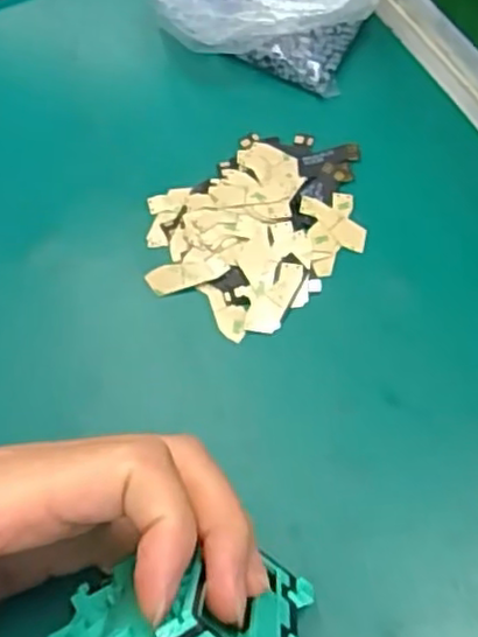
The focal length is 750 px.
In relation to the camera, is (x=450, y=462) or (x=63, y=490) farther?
(x=450, y=462)

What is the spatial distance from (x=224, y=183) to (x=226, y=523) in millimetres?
183

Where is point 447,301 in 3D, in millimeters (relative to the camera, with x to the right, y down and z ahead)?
(93, -8, 332)

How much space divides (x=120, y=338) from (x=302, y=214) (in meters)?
0.102

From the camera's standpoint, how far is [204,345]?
1.106 feet

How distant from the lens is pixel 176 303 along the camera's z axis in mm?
346

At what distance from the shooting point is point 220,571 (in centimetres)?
22.8

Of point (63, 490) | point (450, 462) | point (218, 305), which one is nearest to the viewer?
point (63, 490)

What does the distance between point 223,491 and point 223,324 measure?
113 millimetres

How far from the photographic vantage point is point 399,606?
277 millimetres

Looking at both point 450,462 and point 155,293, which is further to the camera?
point 155,293

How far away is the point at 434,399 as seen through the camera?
31.1 cm

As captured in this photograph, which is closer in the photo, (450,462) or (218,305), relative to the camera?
(450,462)

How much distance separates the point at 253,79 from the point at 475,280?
0.564 feet

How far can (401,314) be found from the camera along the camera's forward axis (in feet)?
1.083

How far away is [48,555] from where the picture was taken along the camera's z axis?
0.269 metres

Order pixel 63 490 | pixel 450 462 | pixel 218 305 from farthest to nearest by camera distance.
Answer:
pixel 218 305, pixel 450 462, pixel 63 490

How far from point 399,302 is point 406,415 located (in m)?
0.052

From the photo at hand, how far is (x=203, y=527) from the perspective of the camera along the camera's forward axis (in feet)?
0.763

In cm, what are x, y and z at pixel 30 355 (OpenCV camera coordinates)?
(-9.2, 1.5, 34.6)

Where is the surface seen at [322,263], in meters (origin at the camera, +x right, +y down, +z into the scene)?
(0.039, -0.026, 0.346)

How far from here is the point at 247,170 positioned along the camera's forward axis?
0.369m

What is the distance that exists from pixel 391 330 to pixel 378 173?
0.294 feet
